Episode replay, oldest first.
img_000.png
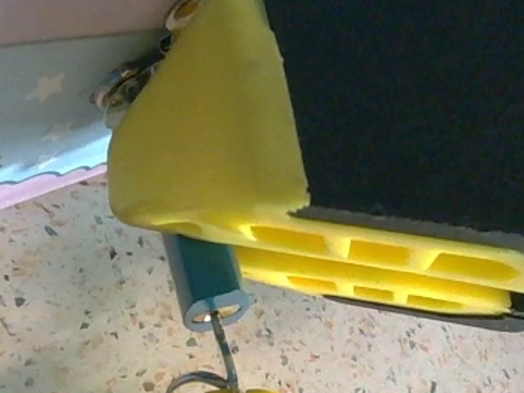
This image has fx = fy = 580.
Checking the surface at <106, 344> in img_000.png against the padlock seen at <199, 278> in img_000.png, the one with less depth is the padlock seen at <199, 278> in img_000.png.
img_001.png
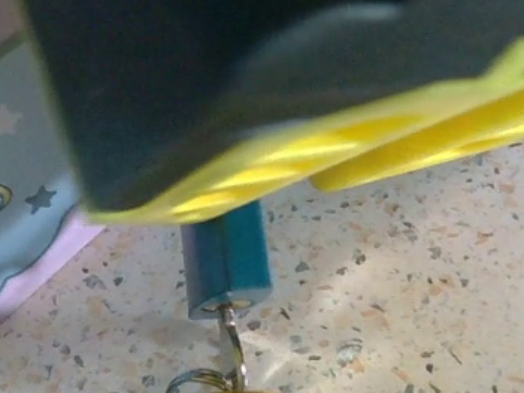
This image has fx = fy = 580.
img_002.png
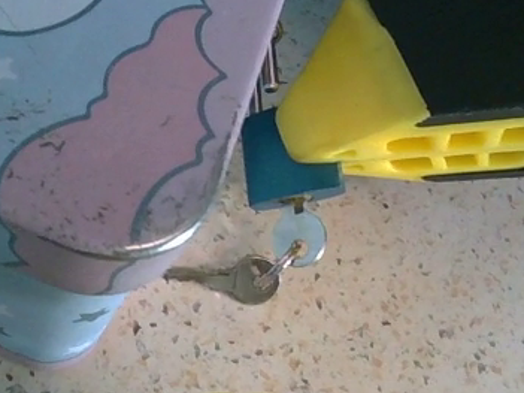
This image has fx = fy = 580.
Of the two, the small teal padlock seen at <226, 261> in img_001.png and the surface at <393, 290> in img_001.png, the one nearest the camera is the small teal padlock seen at <226, 261> in img_001.png.
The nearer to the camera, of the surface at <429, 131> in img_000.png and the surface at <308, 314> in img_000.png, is the surface at <429, 131> in img_000.png.
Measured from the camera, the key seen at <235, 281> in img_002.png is 0.159 metres away.
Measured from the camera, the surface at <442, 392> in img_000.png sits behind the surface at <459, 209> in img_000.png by 0.125 metres.
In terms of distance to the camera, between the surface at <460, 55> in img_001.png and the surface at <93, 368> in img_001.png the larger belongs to the surface at <93, 368> in img_001.png.
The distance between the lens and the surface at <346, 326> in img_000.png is 0.176 metres.
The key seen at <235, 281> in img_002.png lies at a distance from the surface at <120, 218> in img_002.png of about 0.092 metres.
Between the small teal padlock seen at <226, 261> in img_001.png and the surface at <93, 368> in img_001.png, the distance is 0.052 metres.
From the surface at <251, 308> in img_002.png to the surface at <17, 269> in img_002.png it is 0.088 metres.
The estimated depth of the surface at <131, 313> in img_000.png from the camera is 0.130 metres.
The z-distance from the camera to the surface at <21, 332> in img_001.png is 0.125 metres.
